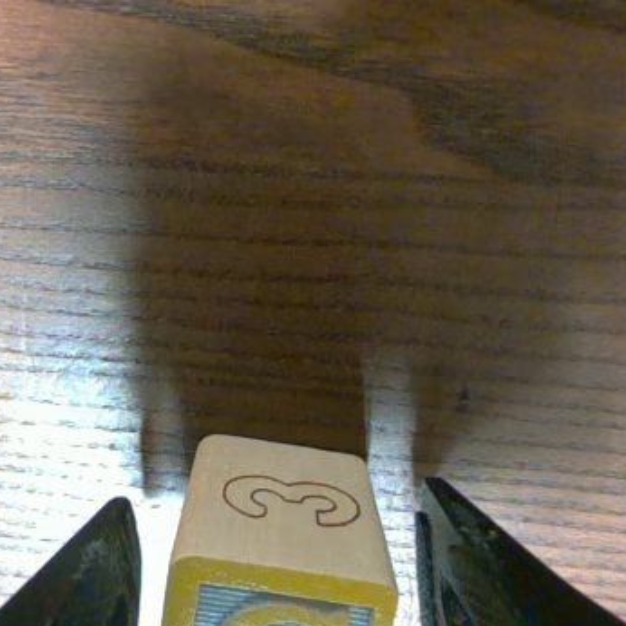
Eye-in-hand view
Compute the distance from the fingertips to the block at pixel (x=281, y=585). 2.2 cm.
